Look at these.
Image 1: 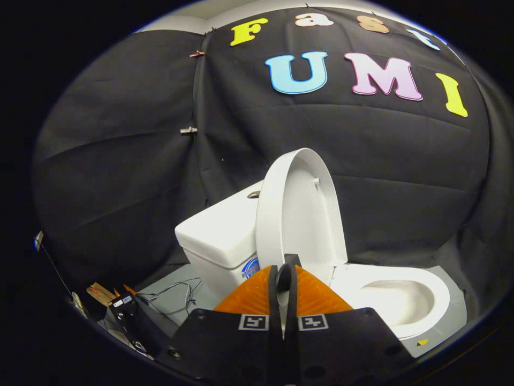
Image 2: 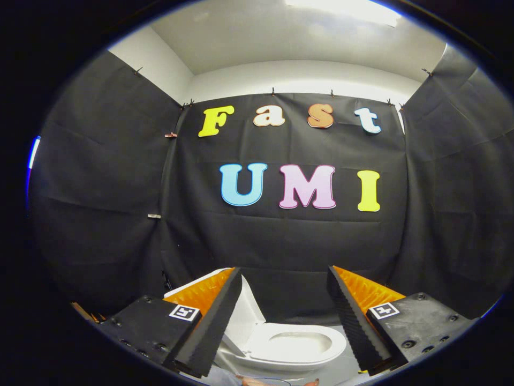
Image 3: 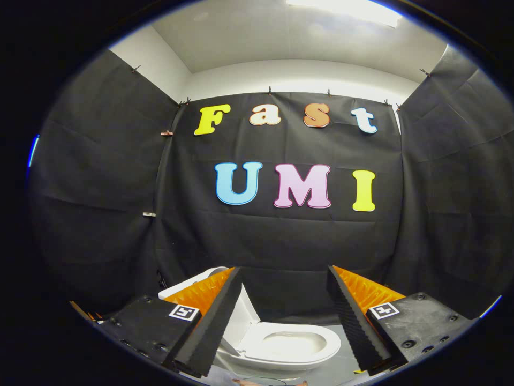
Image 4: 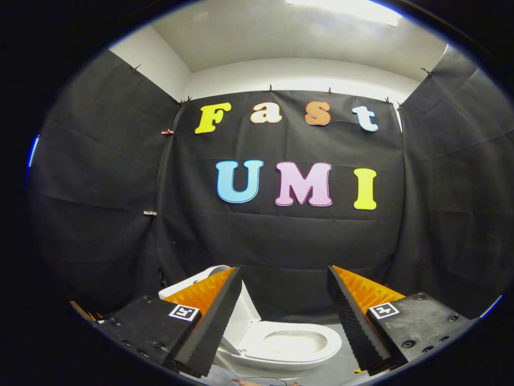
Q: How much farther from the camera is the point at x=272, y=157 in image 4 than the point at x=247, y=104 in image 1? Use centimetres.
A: 40.6
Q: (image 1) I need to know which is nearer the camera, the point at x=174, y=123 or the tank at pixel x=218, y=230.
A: tank at pixel x=218, y=230
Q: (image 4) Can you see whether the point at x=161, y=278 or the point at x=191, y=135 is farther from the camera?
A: point at x=191, y=135
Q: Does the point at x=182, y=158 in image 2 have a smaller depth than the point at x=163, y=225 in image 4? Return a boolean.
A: false
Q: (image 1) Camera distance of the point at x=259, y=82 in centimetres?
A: 77.4
